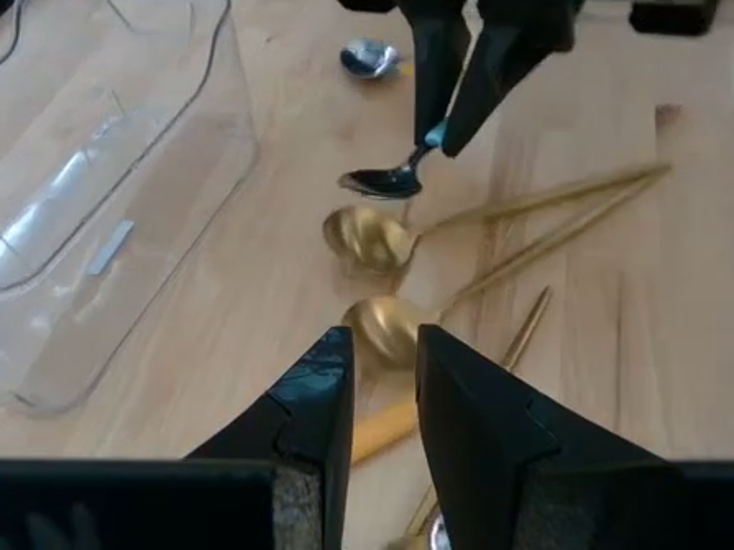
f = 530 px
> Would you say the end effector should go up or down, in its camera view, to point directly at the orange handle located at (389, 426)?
down
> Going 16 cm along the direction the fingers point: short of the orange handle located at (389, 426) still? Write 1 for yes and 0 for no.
0
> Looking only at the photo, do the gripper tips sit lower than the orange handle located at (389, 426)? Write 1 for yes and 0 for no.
0
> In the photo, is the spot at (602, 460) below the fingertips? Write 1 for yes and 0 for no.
1
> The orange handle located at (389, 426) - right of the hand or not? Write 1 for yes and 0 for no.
1
